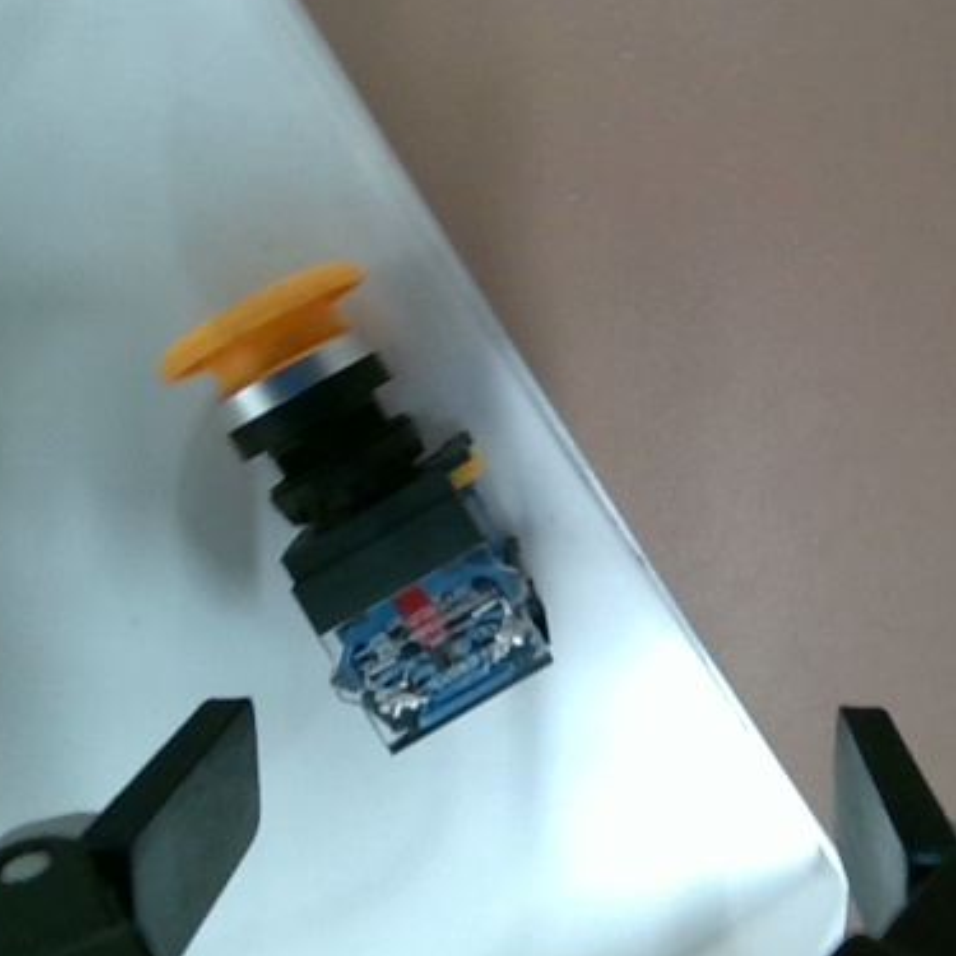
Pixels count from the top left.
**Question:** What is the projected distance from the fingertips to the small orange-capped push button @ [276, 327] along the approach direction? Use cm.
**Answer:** 3.2 cm more.

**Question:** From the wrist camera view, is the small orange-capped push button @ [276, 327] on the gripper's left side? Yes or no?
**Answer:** Yes.

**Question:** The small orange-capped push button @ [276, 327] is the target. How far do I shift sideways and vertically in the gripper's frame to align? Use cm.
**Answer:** It's 5.4 cm to the left and 6.5 cm up.

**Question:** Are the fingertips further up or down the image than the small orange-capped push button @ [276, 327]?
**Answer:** The fingertips are further down in the image.

